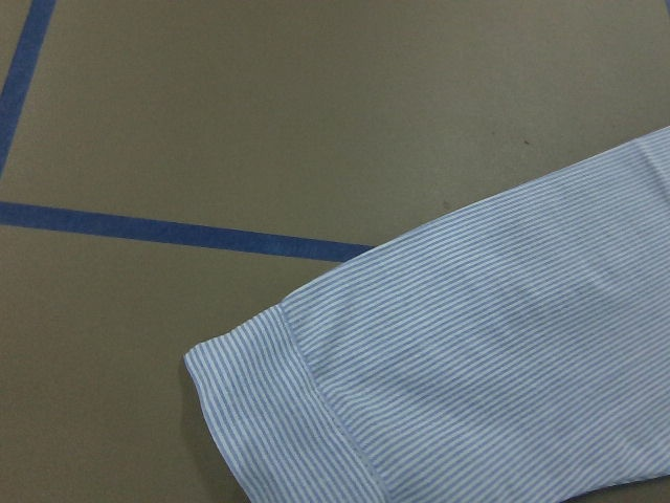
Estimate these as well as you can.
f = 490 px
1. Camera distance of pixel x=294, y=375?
19.2cm
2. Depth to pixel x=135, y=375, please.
18.4cm
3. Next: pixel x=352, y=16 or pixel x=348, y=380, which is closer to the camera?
pixel x=348, y=380
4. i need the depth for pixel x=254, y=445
17.6cm
